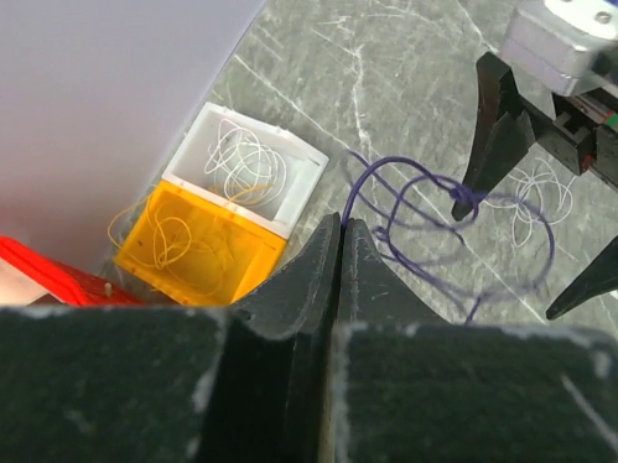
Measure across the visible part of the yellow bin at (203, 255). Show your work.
Physical size ≈ 12.0 cm
Edges: (174, 299), (224, 209)
Size in the image = √((224 − 174)² + (299 − 209)²) = 103 px
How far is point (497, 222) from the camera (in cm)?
58.7
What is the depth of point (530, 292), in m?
0.550
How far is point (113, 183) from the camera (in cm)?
68.2
